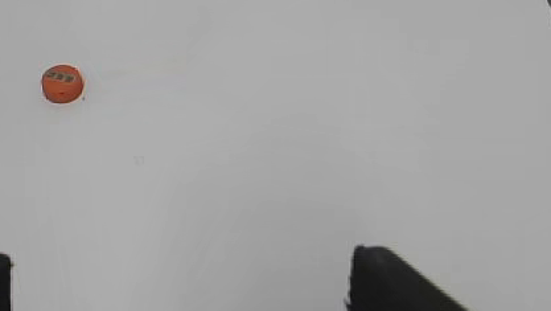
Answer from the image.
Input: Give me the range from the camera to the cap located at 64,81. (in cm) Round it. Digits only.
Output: 47
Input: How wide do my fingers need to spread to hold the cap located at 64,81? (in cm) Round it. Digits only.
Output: 3
